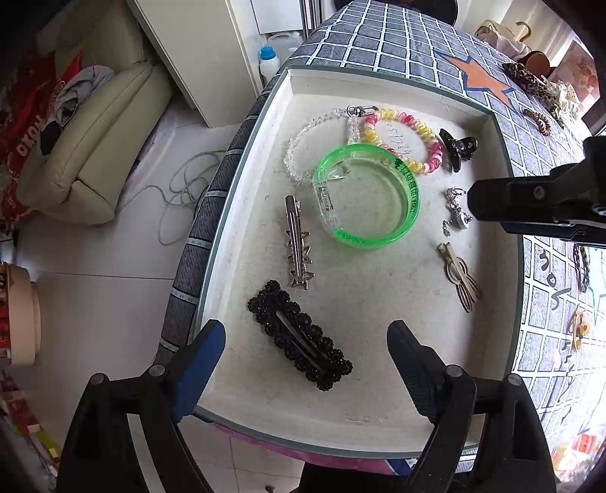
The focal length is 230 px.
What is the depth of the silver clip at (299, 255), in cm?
15.5
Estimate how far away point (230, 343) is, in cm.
15.4
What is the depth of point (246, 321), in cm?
15.6
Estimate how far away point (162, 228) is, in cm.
80.2
